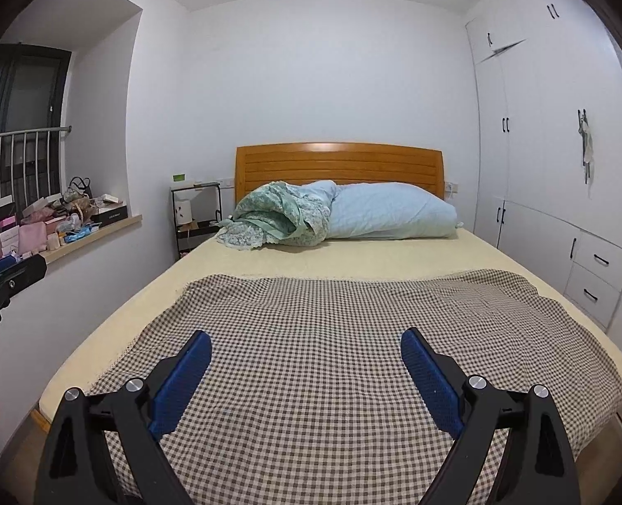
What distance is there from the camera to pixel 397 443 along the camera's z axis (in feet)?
1.016

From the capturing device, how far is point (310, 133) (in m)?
1.946

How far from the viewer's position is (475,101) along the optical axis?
1.722m

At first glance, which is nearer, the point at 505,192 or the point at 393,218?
the point at 393,218

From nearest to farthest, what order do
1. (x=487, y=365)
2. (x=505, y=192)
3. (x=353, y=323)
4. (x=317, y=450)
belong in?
(x=317, y=450), (x=487, y=365), (x=353, y=323), (x=505, y=192)

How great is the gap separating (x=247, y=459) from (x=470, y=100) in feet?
9.148

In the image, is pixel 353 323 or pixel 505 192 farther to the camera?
pixel 505 192

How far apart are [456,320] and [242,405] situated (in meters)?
0.613

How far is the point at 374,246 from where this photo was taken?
130.6 centimetres

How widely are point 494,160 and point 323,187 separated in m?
1.617

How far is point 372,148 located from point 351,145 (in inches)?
6.87

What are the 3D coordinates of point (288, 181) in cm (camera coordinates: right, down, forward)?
(-17.8, -57.8, 199.2)

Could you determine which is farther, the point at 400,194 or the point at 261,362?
the point at 400,194

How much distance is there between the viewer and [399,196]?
1.461m

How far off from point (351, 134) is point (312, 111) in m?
0.377

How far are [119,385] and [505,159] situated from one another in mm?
2539

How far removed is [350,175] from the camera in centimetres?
196.8

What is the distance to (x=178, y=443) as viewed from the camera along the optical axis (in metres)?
0.291

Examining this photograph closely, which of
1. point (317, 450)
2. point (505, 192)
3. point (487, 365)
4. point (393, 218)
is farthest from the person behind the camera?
point (505, 192)

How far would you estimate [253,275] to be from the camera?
0.968 metres

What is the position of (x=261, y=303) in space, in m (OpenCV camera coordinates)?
(-0.149, 0.154, 0.751)

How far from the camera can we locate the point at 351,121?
74.80 inches

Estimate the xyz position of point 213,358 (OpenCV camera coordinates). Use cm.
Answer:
(-22.4, 24.1, 51.6)
